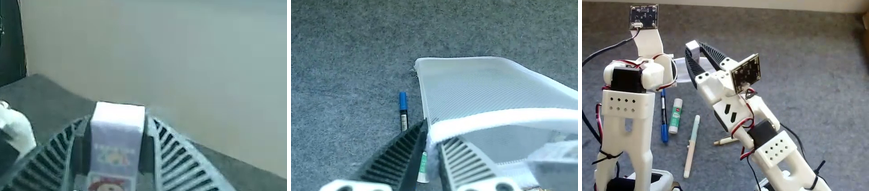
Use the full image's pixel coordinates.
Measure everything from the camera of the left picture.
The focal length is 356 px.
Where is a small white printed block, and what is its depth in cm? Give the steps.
Position in the image: (111, 177)
Edge pixels: (87, 173), (135, 179)
Size in the image = sqrt((135 - 87)^2 + (179 - 173)^2) = 48 px
Actual size: about 1.6 cm
Distance = focal length * actual size / size in the image = 356 * 1.6 / 48 = 11.9 cm
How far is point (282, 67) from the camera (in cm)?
42.2
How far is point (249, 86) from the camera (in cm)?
45.6
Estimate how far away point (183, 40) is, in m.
0.489
